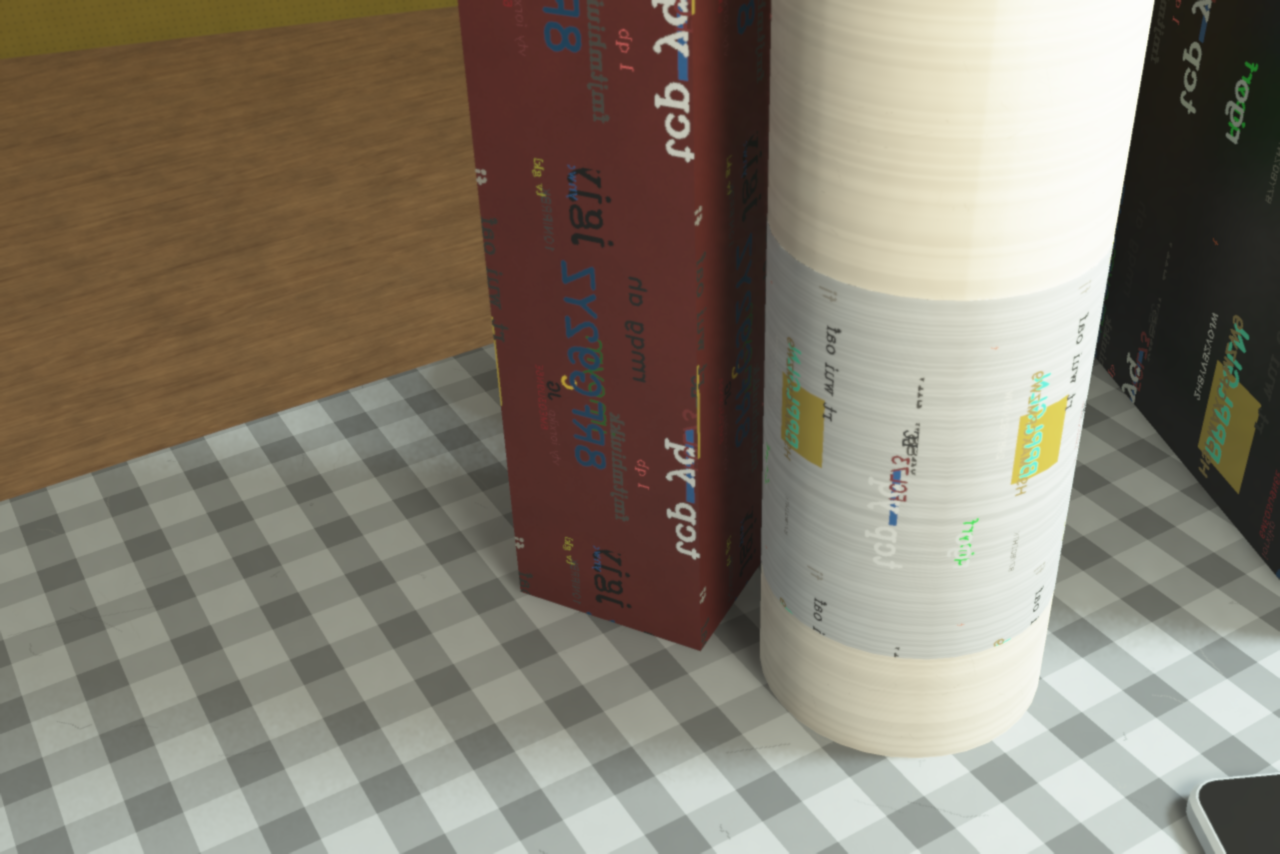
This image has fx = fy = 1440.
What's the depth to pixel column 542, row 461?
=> 454 millimetres
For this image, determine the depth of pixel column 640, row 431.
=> 427 millimetres
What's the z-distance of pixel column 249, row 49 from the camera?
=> 2858 millimetres
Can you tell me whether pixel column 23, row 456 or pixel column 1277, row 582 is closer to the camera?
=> pixel column 1277, row 582
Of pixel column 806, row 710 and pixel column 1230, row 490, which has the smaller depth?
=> pixel column 806, row 710
